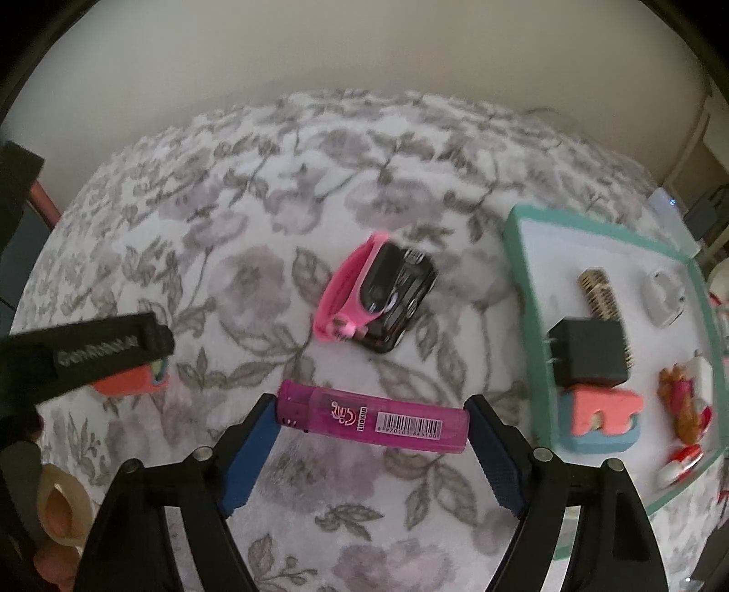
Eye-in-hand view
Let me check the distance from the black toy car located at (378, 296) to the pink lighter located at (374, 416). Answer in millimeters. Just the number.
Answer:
60
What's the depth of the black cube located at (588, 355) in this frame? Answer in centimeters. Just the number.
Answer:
12.6
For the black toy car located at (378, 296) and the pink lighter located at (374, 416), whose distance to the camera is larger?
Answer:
black toy car
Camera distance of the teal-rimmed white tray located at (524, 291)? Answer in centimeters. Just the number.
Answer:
15.8
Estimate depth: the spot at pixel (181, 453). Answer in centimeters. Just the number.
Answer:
14.1
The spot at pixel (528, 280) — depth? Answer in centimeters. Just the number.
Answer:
15.0
